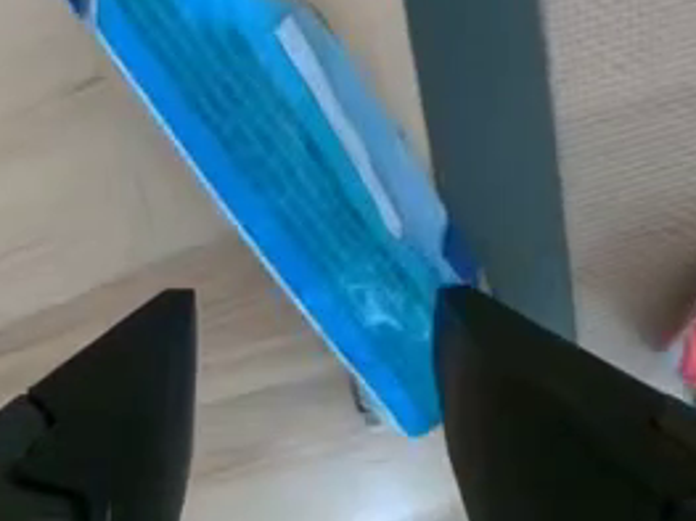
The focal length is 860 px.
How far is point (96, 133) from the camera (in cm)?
16.3
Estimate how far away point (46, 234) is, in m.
0.171
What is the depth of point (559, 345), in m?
0.086
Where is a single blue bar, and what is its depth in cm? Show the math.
Pixel: (265, 160)
Edge pixels: (217, 202), (368, 90)
Apparent size = √((368 - 217)² + (202 - 90)²) = 188 px
Physical size ≈ 3.4 cm
Distance from the camera = focal length · physical size / apparent size = 860 · 3.4 / 188 = 15.6 cm
